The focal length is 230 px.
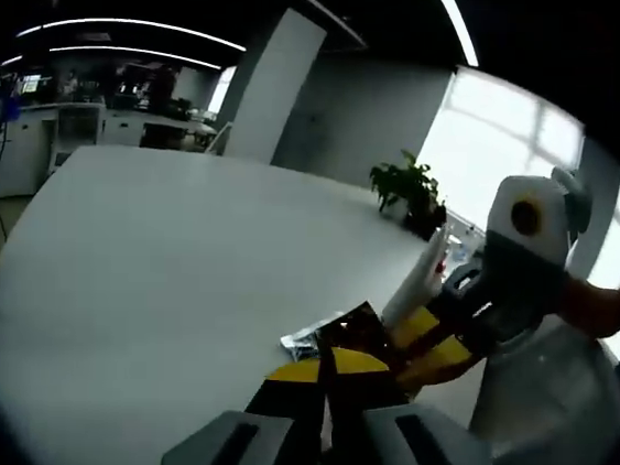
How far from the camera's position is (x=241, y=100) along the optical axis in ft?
7.649

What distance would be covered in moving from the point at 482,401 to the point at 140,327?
0.466m

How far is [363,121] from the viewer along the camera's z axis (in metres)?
2.755

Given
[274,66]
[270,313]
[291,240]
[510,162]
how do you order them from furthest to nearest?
[274,66]
[510,162]
[291,240]
[270,313]

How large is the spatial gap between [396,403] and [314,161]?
11.199 feet

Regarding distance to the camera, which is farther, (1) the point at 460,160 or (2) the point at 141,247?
(1) the point at 460,160

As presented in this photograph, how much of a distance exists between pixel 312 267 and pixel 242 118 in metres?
2.624

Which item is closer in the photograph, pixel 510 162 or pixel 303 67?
pixel 510 162

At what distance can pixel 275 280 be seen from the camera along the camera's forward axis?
0.341 m

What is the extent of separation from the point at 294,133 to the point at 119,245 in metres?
3.593

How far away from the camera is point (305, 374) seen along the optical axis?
0.263ft

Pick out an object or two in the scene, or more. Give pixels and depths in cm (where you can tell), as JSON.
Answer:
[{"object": "packet", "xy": [356, 323]}, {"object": "broad white table", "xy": [160, 266], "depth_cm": 26.3}, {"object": "silvery sachet", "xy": [308, 337], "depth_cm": 25.6}, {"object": "potted plant", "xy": [408, 193], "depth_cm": 99.8}]

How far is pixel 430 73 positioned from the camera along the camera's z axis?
2.118 m

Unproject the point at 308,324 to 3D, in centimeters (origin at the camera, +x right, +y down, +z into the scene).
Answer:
(-0.2, 11.6, 28.1)

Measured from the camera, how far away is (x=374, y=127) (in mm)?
2672

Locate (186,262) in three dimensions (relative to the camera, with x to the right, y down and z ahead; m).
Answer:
(-0.174, 0.041, 0.294)

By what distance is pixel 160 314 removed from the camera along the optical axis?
20.0 centimetres

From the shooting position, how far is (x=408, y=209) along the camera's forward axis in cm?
103.3
